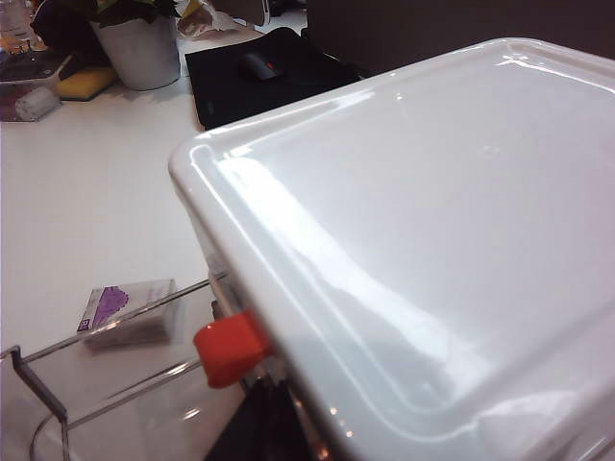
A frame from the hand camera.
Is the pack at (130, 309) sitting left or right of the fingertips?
Measured against the claw, the pack at (130, 309) lies left.
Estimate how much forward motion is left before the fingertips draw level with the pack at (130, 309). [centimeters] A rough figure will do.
Along the tool axis, the pack at (130, 309) sits beyond the tool tip by 22 cm.
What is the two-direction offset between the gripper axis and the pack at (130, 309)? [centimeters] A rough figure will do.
Aligning the claw with the pack at (130, 309) in the end effector's frame takes 16 cm left and 18 cm down.
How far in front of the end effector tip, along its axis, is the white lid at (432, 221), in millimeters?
Measured along the approach axis, the fingertips are short of the white lid at (432, 221) by 51 mm.
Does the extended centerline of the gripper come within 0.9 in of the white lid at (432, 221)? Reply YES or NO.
NO
